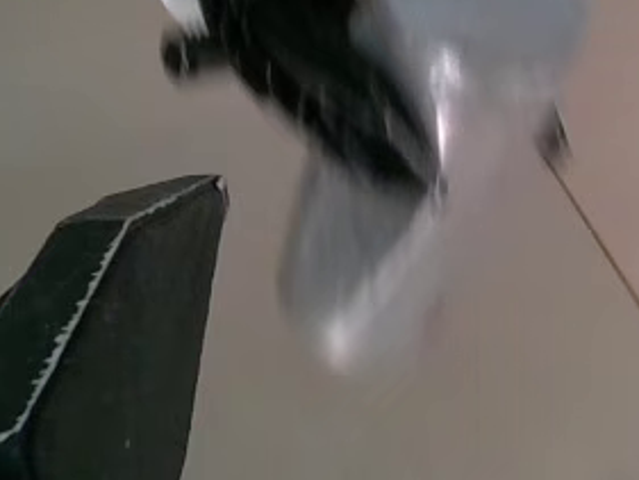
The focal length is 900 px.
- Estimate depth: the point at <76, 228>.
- 8 centimetres
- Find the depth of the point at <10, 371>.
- 7 centimetres
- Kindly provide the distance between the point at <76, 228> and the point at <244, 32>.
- 16 centimetres
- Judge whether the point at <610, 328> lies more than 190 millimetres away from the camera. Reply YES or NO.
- YES
